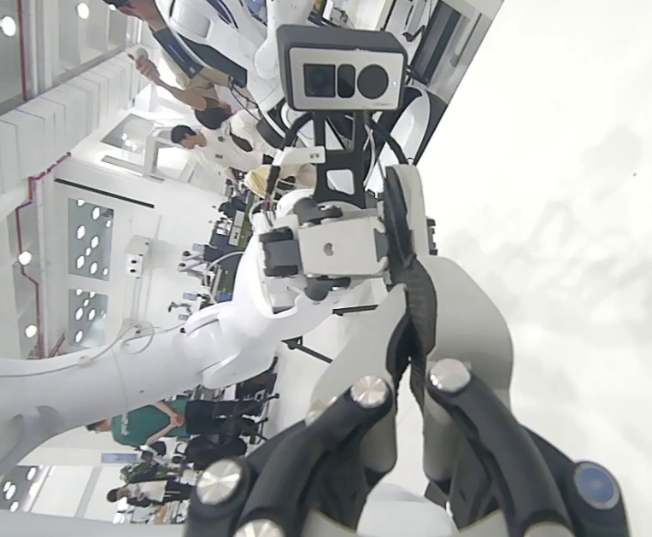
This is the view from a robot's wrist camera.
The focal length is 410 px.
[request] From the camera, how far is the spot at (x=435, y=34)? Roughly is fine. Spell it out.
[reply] Two hundred fifteen centimetres.
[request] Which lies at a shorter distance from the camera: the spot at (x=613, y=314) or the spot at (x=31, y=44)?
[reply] The spot at (x=613, y=314).
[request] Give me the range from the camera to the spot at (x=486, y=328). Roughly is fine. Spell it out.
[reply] Nine centimetres.
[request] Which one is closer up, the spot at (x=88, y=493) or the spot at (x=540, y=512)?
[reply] The spot at (x=540, y=512).
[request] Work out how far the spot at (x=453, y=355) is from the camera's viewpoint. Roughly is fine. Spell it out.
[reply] Nine centimetres.
